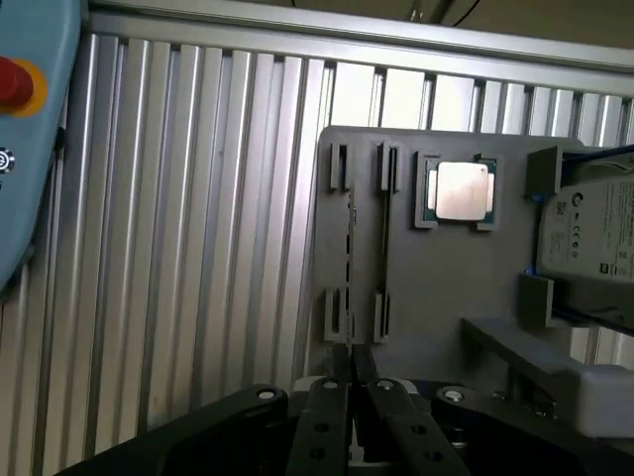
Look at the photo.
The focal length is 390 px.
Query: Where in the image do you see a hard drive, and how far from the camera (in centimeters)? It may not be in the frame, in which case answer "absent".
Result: (594, 228), 23.9 cm
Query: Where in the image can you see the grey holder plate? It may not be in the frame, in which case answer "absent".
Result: (436, 288)
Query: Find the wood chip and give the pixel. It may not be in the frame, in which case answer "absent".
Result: absent
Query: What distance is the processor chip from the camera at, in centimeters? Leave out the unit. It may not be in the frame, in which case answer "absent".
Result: 28.5
